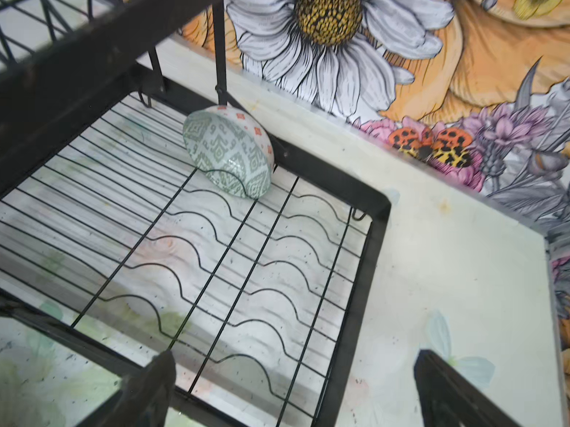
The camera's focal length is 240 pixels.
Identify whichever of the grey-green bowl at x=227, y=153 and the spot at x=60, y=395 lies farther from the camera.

The grey-green bowl at x=227, y=153

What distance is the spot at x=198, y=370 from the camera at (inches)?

10 inches

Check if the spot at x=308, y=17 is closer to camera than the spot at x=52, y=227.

No

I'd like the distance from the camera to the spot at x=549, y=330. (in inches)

14 inches

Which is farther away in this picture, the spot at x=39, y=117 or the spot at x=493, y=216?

The spot at x=493, y=216

